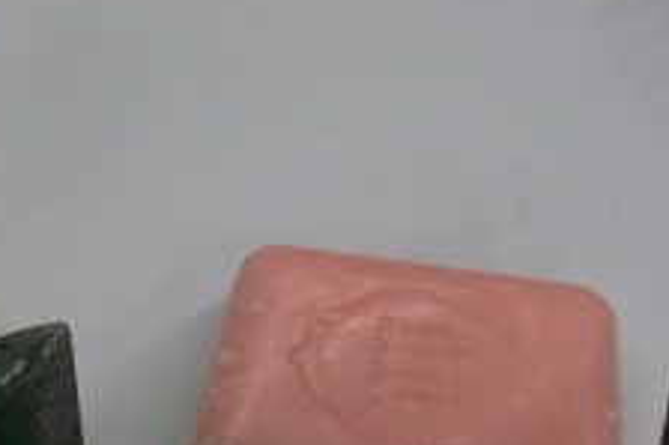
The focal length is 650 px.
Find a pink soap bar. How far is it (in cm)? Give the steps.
Location: (407, 401)
Edges: (214, 369), (621, 437)
Size in the image = √((621 − 214)² + (437 − 369)²) = 413 px
Physical size ≈ 7.3 cm
Depth = focal length × physical size / size in the image = 650 × 7.3 / 413 = 11.5 cm
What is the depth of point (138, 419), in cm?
14.4
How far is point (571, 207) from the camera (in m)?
0.172
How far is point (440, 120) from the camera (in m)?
0.189
